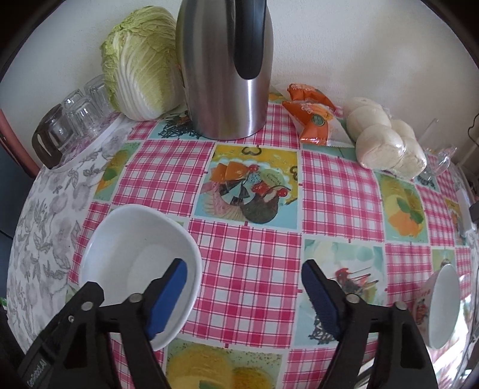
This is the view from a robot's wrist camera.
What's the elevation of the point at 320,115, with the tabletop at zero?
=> about 4.4 centimetres
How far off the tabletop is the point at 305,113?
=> about 4.0 centimetres
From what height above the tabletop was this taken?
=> about 18.5 centimetres
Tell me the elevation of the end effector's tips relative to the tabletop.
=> about 5.2 centimetres
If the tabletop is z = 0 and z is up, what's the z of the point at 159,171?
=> about 0.0 centimetres
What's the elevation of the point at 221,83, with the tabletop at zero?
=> about 8.8 centimetres
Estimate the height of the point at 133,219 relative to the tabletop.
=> about 5.3 centimetres
